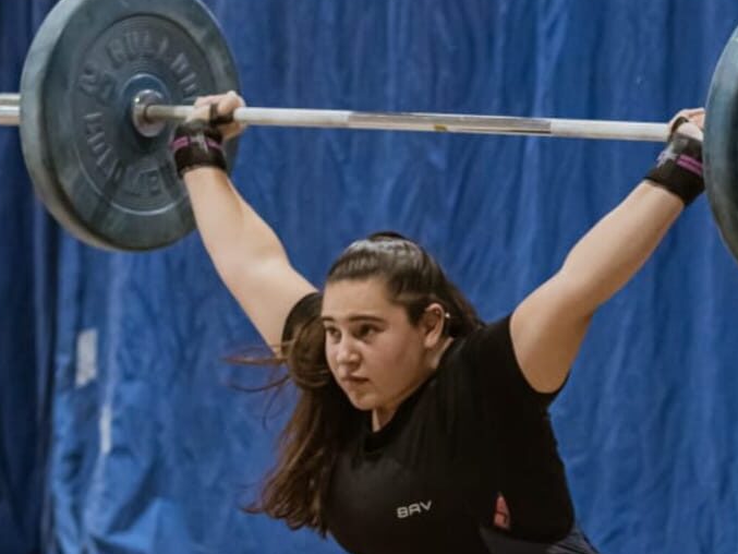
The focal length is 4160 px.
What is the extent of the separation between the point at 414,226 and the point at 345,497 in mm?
4452

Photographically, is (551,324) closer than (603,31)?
Yes

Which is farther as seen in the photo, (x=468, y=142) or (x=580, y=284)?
(x=468, y=142)

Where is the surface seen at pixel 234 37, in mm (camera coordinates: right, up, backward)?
(-353, 630, -10982)

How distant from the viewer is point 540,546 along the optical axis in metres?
5.82

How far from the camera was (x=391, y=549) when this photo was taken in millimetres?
5830

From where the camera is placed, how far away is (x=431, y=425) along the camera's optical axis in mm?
5857

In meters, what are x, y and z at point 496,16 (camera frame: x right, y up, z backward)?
(0.31, 0.64, -10.21)

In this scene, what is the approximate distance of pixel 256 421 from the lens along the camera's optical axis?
429 inches

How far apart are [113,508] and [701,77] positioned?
7.59ft

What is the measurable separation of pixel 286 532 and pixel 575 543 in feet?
15.9

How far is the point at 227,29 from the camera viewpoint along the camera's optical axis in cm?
1101

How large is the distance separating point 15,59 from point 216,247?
18.1ft

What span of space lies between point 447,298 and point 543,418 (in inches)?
13.1

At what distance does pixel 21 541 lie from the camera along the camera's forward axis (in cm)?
1216

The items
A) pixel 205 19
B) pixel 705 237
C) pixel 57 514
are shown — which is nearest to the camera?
pixel 205 19

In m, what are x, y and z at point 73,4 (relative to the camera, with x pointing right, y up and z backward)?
(-0.53, 0.49, -7.44)

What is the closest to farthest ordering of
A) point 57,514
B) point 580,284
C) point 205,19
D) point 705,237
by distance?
point 580,284 → point 205,19 → point 705,237 → point 57,514

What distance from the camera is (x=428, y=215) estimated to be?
10352 millimetres

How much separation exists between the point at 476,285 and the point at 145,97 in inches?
105

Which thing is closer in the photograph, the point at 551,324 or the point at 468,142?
the point at 551,324

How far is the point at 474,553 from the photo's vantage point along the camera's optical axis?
18.9 feet

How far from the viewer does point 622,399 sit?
9739 mm
